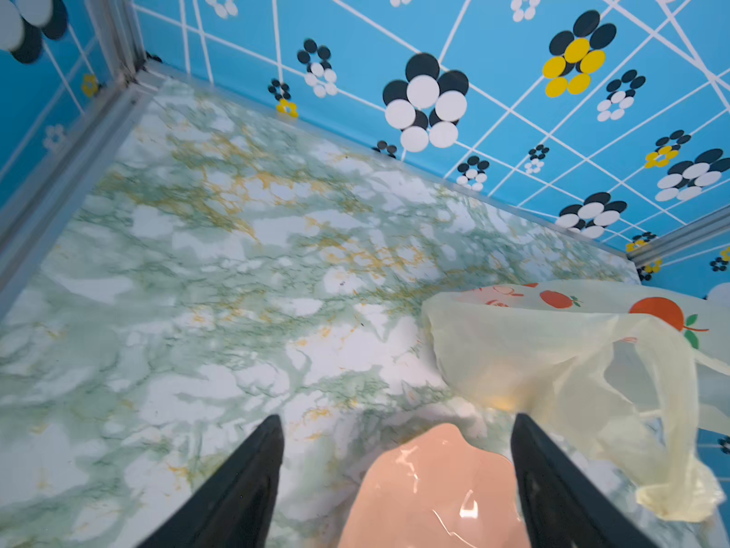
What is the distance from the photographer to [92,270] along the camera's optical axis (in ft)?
1.212

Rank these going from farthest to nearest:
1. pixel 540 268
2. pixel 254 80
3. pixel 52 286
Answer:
pixel 540 268 → pixel 254 80 → pixel 52 286

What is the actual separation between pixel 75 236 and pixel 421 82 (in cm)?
50.3

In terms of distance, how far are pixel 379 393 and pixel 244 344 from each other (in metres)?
0.183

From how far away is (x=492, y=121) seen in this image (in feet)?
1.737

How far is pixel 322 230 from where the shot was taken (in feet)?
1.591

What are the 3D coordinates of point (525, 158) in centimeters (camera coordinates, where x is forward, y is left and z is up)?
(58.8, -33.0, 22.1)

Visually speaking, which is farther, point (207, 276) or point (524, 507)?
point (207, 276)

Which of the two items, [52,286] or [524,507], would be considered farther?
[52,286]

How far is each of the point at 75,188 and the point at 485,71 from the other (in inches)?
22.73

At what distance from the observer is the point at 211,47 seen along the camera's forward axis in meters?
0.487

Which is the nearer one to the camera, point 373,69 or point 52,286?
point 52,286

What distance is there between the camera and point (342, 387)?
41.0cm

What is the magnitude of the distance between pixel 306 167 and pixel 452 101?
27.3 centimetres

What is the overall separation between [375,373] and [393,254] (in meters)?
0.183

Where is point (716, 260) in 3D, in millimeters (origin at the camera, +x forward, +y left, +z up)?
(639, -822, 27)

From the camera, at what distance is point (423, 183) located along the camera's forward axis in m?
0.603

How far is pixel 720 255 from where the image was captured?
63.3 cm

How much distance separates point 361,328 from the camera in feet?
1.471

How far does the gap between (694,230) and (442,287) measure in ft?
2.269

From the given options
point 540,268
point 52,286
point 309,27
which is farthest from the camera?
point 540,268

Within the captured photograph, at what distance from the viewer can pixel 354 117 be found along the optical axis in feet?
1.836

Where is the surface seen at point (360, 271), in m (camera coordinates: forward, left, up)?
(0.482, 0.004, 0.005)
